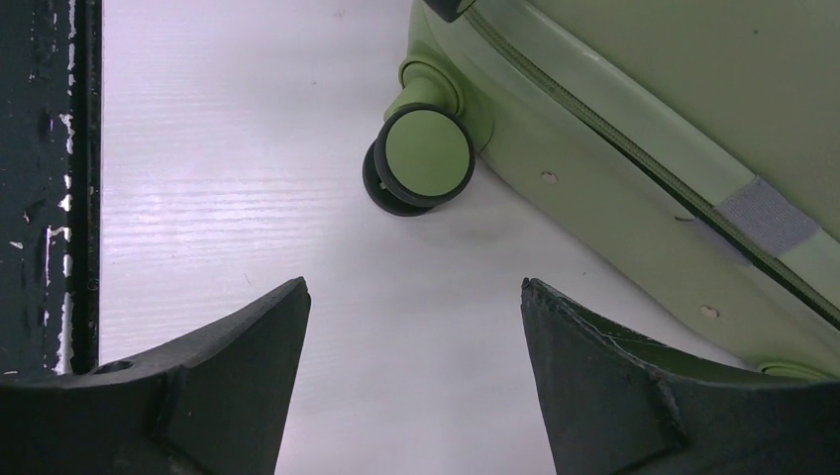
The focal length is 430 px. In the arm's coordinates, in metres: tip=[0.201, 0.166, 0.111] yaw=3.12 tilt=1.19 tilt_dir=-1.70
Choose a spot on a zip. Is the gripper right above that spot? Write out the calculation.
Zip: pixel (768, 264)
Spot straight below the gripper: (369, 318)
Gap right in the image: about 0.149 m
Gap up in the image: about 0.013 m
Image right, in the arm's axes = (cos(yaw), sin(yaw)) = (cos(3.12), sin(3.12)) = (-1.000, 0.022)
Image up, in the arm's axes = (-sin(yaw), cos(yaw)) = (-0.022, -1.000)
Move = gap right * image right + gap up * image up = 0.149 * (-1.000, 0.022) + 0.013 * (-0.022, -1.000) = (-0.149, -0.010) m
New position = tip + move = (0.201, 0.166) + (-0.149, -0.010) = (0.052, 0.156) m
Length of the move = sqrt((-0.149)^2 + (-0.010)^2) = 0.149 m
Lined up (within 0.02 m)? 0.149 >= 0.02, so no
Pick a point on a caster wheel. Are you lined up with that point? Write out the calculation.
Caster wheel: pixel (421, 153)
Spot straight below the gripper: (369, 318)
Gap right in the image: about 0.016 m
Gap up in the image: about 0.078 m
Image right, in the arm's axes = (cos(yaw), sin(yaw)) = (cos(3.12), sin(3.12)) = (-1.000, 0.022)
Image up, in the arm's axes = (-sin(yaw), cos(yaw)) = (-0.022, -1.000)
Move = gap right * image right + gap up * image up = 0.016 * (-1.000, 0.022) + 0.078 * (-0.022, -1.000) = (-0.018, -0.078) m
New position = tip + move = (0.201, 0.166) + (-0.018, -0.078) = (0.183, 0.088) m
Length of the move = sqrt((-0.018)^2 + (-0.078)^2) = 0.080 m
Lined up (within 0.02 m)? 0.080 >= 0.02, so no
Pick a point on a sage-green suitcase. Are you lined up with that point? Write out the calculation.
Sage-green suitcase: pixel (646, 109)
Spot straight below the gripper: (369, 318)
Gap right in the image: about 0.079 m
Gap up in the image: about 0.062 m
Image right, in the arm's axes = (cos(yaw), sin(yaw)) = (cos(3.12), sin(3.12)) = (-1.000, 0.022)
Image up, in the arm's axes = (-sin(yaw), cos(yaw)) = (-0.022, -1.000)
Move = gap right * image right + gap up * image up = 0.079 * (-1.000, 0.022) + 0.062 * (-0.022, -1.000) = (-0.080, -0.060) m
New position = tip + move = (0.201, 0.166) + (-0.080, -0.060) = (0.121, 0.106) m
Length of the move = sqrt((-0.080)^2 + (-0.060)^2) = 0.100 m
Lined up (within 0.02 m)? 0.100 >= 0.02, so no
